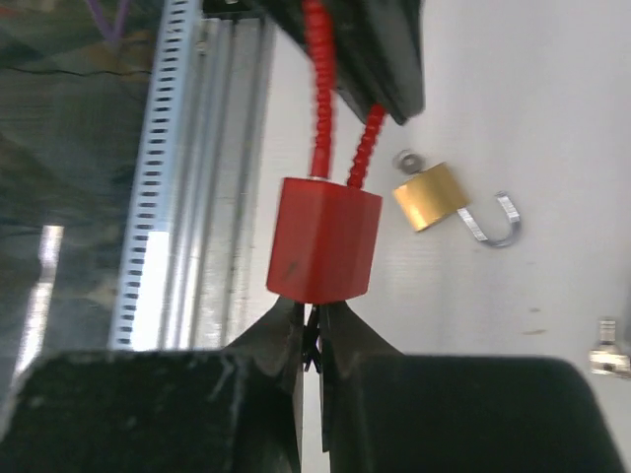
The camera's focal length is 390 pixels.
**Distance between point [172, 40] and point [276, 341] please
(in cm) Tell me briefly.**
The distance from point [172, 40] to point [276, 341] is 41.5 centimeters.

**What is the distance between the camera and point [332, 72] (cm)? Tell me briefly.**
Measured from the camera, point [332, 72] is 9.6 centimeters away.

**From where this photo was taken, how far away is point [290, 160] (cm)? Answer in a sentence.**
Seen from the camera, point [290, 160] lies at a depth of 34.7 centimeters.

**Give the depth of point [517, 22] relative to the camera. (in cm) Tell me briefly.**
The depth at point [517, 22] is 32.4 centimeters.

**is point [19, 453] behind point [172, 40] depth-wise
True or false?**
False.

